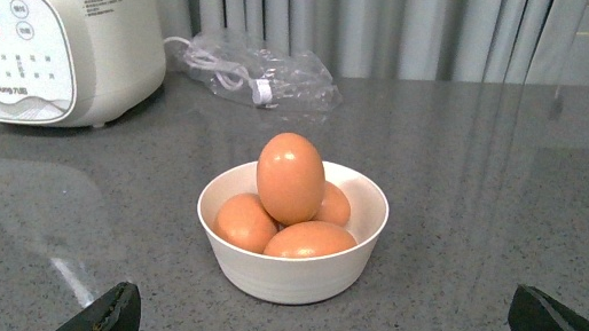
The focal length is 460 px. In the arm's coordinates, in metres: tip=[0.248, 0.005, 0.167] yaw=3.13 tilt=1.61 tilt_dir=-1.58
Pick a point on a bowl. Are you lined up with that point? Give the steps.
Bowl: pixel (257, 270)
Where the gripper would land if lowered straight down: below the image
Error right in the image ≈ -0.024 m
Error up in the image ≈ 0.124 m
Image right, in the arm's axes = (cos(yaw), sin(yaw)) = (cos(3.13), sin(3.13)) = (-1.000, 0.012)
Image up, in the arm's axes = (-sin(yaw), cos(yaw)) = (-0.012, -1.000)
Move = error right × image right + error up × image up = -0.024 × (-1.000, 0.012) + 0.124 × (-0.012, -1.000) = (0.023, -0.124) m
Goal = tip + move = (0.248, 0.005) + (0.023, -0.124) = (0.271, -0.119) m
Length of the move = √(0.023² + (-0.124)²) = 0.126 m
Lined up (within 0.02 m)? 0.126 ≥ 0.02, so no
